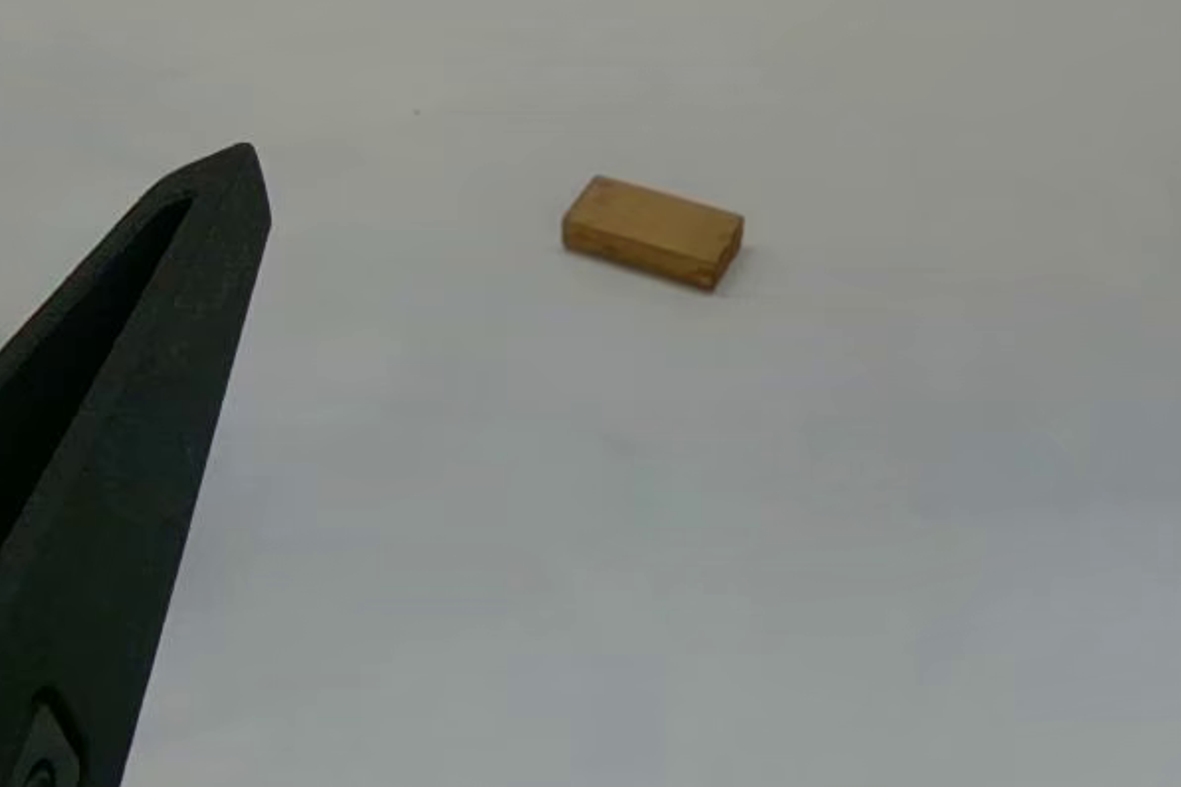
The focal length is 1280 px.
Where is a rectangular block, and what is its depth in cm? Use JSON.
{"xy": [639, 228], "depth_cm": 44.5}
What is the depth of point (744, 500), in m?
0.374
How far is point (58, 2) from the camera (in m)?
0.608
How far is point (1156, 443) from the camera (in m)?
0.389
